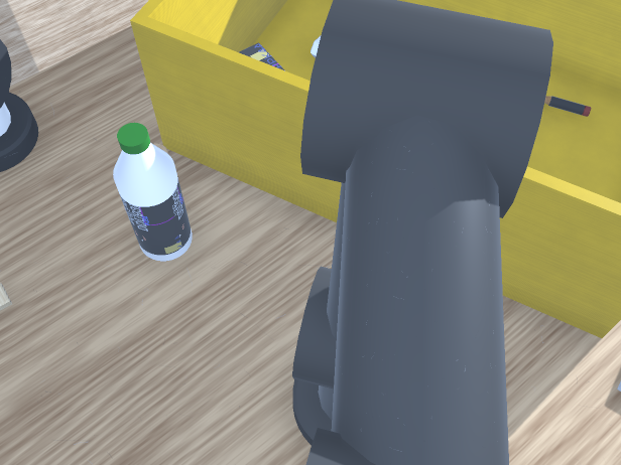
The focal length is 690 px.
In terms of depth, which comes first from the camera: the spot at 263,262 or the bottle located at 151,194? bottle located at 151,194
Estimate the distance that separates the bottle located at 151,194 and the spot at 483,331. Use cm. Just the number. 49.9
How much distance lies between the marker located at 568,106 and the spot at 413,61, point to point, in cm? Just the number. 71.9
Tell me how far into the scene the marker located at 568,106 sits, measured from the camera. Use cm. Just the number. 96.1
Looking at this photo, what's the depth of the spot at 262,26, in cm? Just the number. 102.9
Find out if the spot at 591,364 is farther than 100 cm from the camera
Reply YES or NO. NO.
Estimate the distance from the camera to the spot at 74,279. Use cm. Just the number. 82.7
